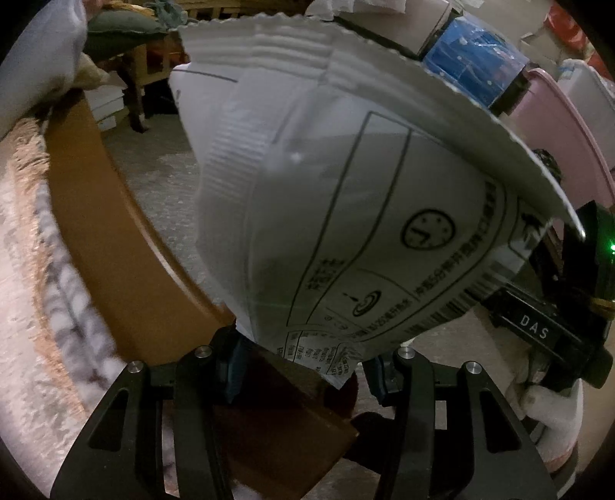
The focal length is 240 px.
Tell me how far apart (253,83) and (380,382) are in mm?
102

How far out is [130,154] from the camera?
2.094 feet

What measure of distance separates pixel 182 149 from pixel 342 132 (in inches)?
34.78

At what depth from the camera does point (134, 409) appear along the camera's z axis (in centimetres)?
5.1

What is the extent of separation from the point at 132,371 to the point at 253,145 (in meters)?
0.093

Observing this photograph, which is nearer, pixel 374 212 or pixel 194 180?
pixel 374 212

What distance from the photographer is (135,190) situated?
0.596 meters

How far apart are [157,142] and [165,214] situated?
1.148ft

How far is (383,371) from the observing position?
0.081 meters

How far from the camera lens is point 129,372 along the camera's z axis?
66 mm

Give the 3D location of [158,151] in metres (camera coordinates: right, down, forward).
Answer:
(-0.525, -0.361, 0.683)

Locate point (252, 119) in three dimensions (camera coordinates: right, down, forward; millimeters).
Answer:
(-11, -27, 43)

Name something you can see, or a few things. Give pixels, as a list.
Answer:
- large white snack bag [346,215]

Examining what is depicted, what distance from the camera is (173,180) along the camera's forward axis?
0.659 m

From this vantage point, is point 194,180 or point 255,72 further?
point 194,180

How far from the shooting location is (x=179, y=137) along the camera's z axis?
73.9cm

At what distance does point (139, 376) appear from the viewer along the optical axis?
0.065 meters
